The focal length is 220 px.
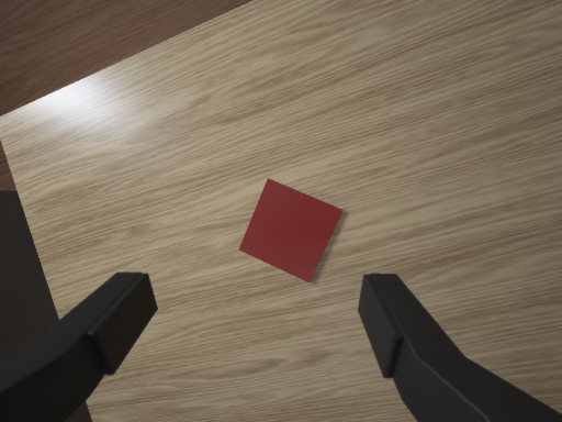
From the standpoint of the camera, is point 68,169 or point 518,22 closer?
point 518,22

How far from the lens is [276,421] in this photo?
19.6 centimetres

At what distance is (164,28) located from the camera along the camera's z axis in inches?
35.56

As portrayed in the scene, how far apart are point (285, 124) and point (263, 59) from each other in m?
0.053

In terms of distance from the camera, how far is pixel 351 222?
17.5 cm

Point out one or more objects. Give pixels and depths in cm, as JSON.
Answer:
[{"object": "tile", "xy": [290, 230], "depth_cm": 18.0}]

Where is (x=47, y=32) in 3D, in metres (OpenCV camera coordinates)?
(-1.018, -0.778, 0.981)

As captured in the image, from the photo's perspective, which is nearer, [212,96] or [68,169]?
[212,96]

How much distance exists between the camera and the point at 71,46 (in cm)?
96.9

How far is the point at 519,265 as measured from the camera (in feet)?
0.525

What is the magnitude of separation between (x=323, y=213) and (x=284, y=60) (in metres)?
0.122

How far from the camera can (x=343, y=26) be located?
16.6 cm

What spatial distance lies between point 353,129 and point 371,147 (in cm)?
1.9

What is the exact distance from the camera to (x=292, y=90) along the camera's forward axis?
17.4cm

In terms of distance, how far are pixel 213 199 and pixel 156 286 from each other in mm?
97

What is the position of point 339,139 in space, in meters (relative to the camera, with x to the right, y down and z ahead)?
(0.045, -0.055, 0.172)

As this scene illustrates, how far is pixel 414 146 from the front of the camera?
165mm
